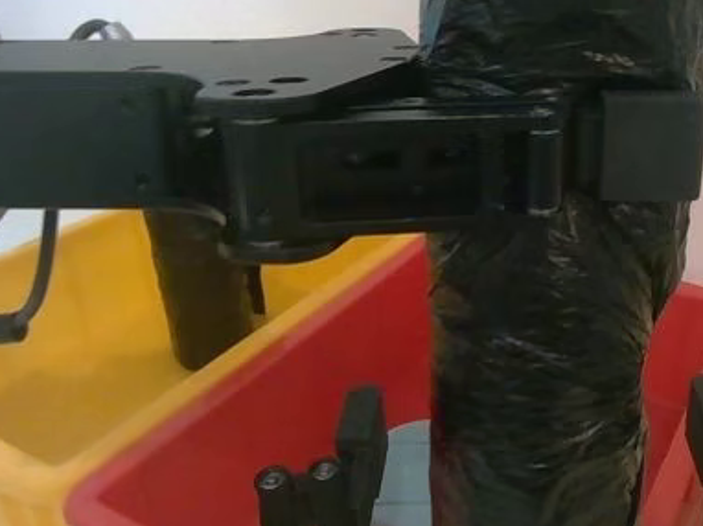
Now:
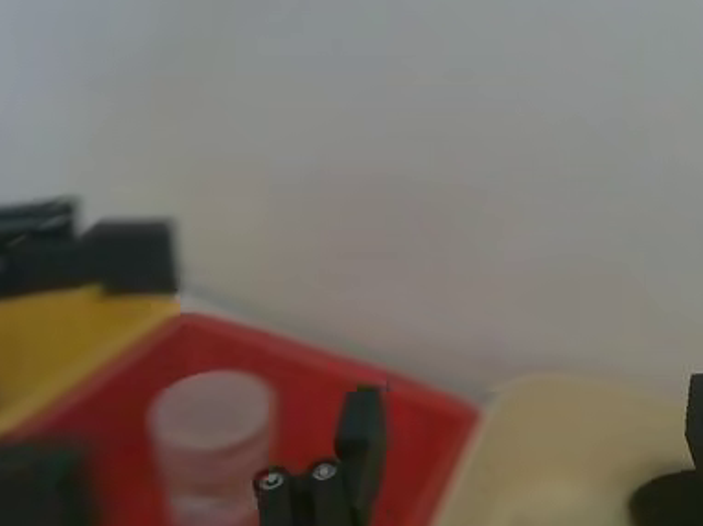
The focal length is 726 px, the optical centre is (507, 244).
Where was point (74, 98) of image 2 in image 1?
hidden
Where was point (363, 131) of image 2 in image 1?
hidden
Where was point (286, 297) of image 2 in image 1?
hidden
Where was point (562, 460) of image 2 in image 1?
out of view
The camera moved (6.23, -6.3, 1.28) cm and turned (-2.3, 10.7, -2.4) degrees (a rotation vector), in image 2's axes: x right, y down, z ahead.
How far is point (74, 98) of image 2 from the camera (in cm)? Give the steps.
Same point in image 1: hidden, so can't triangulate
Depth ≈ 48.7 cm
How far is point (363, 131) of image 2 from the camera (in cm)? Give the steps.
Same point in image 1: hidden, so can't triangulate
Depth ≈ 41.7 cm
